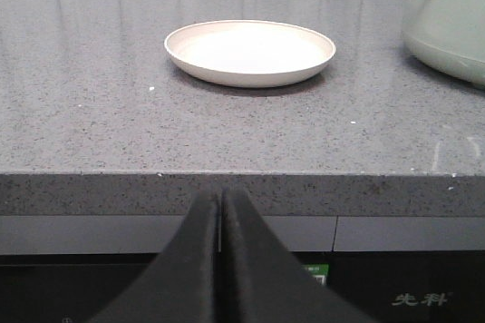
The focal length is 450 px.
Q1. Which side edge of the image is the pot at column 460, row 15 close to, right or left?
A) left
B) right
A1. B

Q2. If the hand sits mid-frame, which side of it, right or left, has more room to spare because of the pot at column 460, row 15?
A) right
B) left
A2. B

